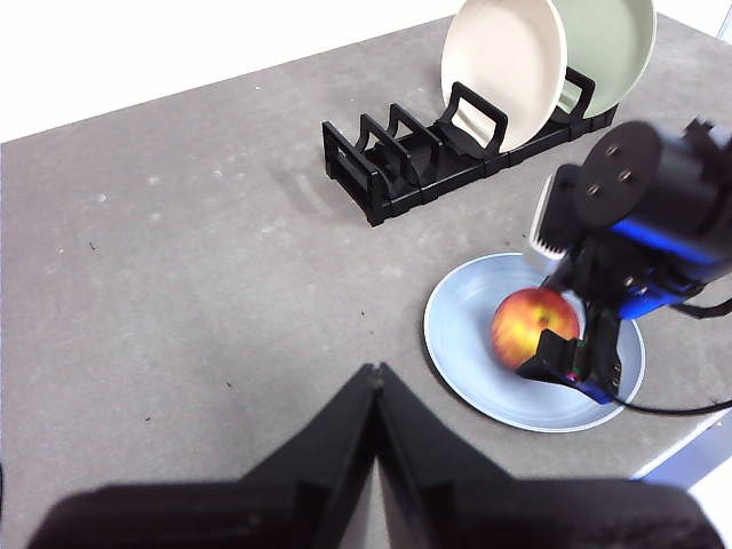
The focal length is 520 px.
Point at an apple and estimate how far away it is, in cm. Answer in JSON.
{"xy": [530, 311], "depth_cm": 45.4}
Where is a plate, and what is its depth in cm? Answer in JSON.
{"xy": [504, 50], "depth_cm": 63.8}
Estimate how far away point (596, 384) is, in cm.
37.6
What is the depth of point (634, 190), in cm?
29.4
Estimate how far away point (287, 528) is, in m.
0.051
